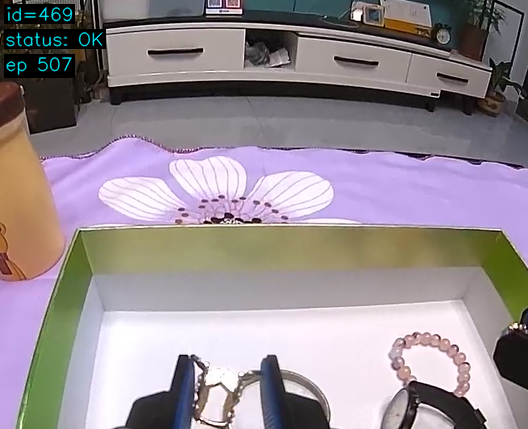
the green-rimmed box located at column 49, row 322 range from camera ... 14.6 centimeters
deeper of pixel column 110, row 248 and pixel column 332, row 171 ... pixel column 332, row 171
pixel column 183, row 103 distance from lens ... 167.5 centimeters
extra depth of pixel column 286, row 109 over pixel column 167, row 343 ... 149.7 centimeters
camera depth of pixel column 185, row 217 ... 32.9 centimeters
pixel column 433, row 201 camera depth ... 39.2 centimeters
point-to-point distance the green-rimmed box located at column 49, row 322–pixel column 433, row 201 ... 37.6 centimeters
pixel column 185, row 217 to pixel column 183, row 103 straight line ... 146.8 centimeters
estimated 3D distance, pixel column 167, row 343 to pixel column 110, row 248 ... 6.9 centimeters
